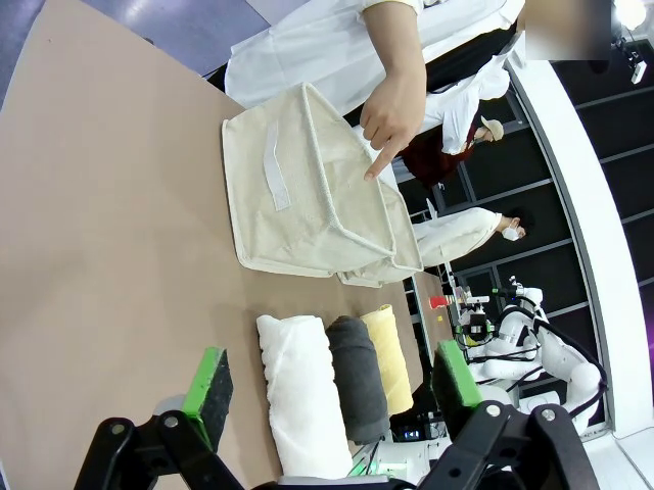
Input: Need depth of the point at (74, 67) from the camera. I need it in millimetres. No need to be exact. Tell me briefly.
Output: Depth: 266 mm.
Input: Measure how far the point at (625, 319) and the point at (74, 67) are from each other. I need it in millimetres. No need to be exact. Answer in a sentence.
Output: That's roughly 4434 mm.
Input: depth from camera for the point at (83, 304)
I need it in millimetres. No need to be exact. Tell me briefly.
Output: Close to 238 mm.
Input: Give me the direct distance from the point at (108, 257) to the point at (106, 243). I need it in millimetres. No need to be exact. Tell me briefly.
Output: Somewhere around 12 mm.
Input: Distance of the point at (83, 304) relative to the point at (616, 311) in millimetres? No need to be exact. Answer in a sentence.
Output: They're about 4306 mm apart.
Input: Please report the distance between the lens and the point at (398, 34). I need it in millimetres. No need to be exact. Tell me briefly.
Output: Depth: 476 mm.
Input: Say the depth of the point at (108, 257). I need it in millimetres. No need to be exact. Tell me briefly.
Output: Roughly 273 mm from the viewpoint.
